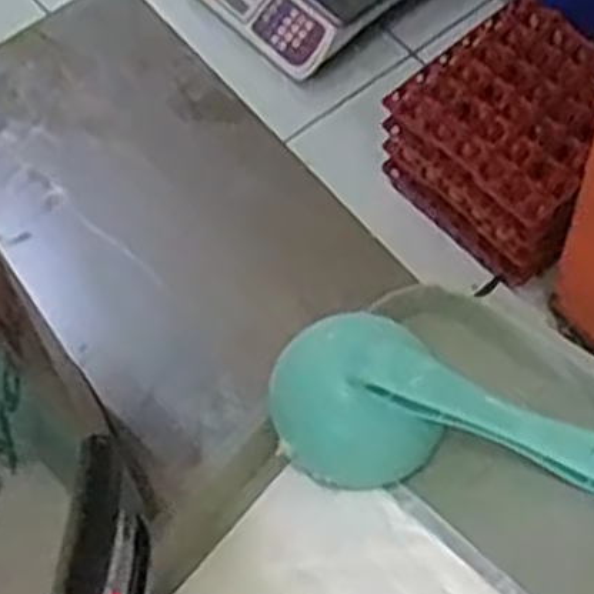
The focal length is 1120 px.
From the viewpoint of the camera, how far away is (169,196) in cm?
72.5

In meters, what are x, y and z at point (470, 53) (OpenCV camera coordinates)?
(0.244, -0.341, 1.594)

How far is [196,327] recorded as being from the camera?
2.230 feet

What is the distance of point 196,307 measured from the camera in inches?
27.02

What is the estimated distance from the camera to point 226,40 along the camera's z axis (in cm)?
190.8

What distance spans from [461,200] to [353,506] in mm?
1029

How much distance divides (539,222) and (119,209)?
89.1 centimetres

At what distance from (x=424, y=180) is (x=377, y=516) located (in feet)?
3.551

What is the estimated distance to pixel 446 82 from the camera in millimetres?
1578

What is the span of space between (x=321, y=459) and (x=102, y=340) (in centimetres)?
16.7

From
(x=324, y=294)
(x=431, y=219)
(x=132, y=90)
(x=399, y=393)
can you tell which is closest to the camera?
(x=399, y=393)

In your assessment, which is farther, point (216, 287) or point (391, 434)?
point (216, 287)

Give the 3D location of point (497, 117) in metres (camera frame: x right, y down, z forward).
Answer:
(0.278, -0.248, 1.564)

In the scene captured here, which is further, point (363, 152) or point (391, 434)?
point (363, 152)

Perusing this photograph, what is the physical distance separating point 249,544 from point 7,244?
258 millimetres

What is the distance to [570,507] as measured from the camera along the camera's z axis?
0.596 metres

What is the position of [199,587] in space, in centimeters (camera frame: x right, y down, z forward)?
(-5.2, 15.3, 58.3)

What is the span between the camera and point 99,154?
29.36 inches

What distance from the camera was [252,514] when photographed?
0.604m

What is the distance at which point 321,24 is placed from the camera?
1831 millimetres

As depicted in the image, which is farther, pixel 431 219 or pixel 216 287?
pixel 431 219

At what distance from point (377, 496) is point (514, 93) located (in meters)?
1.084

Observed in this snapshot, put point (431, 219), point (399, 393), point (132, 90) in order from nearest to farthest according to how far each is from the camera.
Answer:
1. point (399, 393)
2. point (132, 90)
3. point (431, 219)
